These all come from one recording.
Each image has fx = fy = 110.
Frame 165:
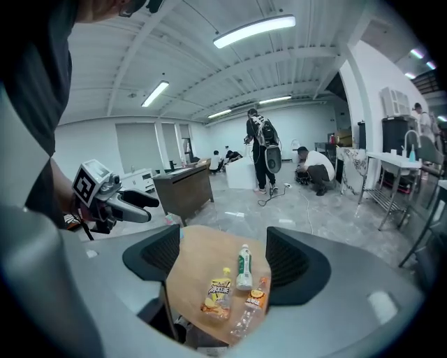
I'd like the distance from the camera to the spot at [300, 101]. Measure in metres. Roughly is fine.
3.3 metres

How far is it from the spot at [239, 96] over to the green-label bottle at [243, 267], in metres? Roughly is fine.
4.7 metres

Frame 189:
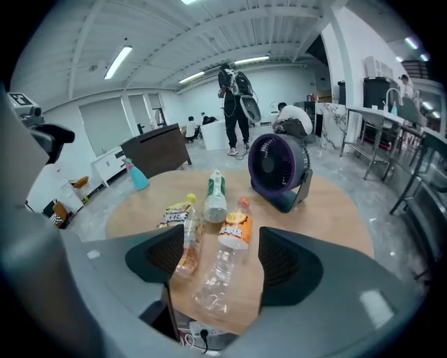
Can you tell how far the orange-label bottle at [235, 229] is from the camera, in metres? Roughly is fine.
0.2 metres

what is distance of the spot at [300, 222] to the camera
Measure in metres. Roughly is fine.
0.2 metres

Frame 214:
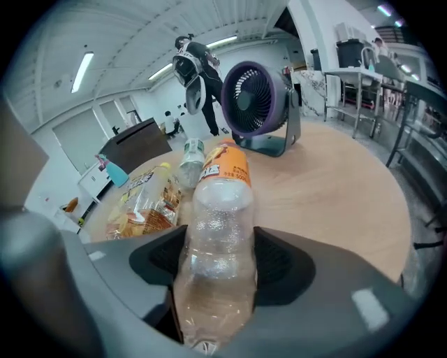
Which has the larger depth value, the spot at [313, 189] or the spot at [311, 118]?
the spot at [311, 118]

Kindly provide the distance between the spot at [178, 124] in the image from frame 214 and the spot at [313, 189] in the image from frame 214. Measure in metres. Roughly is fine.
4.4 metres

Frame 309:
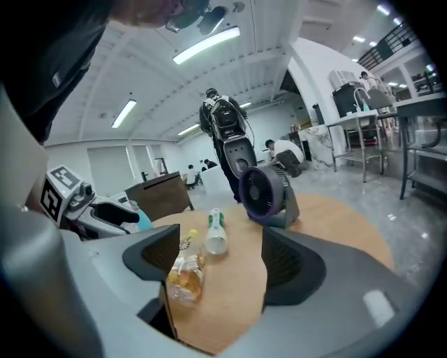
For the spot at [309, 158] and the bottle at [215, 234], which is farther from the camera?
the spot at [309, 158]

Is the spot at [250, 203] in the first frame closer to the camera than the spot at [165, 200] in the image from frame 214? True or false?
false

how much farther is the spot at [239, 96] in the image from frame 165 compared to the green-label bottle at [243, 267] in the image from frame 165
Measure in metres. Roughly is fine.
3.1 metres

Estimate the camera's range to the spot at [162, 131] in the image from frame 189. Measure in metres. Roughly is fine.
1.3 metres

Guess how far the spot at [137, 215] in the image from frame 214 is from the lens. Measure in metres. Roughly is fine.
0.1 metres

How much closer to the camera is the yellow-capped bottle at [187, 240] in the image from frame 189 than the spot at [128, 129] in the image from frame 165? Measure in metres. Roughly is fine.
2.7 metres

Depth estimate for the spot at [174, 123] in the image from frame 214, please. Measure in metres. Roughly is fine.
3.5 metres

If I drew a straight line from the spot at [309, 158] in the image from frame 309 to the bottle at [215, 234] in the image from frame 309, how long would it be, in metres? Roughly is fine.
2.4 metres

